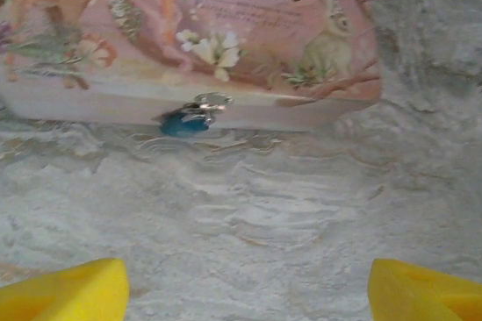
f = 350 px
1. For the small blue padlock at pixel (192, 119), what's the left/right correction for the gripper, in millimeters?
left by 36
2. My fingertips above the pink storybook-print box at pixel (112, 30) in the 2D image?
no
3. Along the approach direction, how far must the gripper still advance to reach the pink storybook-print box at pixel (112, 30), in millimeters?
114
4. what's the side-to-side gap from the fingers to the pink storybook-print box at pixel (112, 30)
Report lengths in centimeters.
left by 7
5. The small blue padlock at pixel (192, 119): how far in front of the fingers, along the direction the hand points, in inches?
6
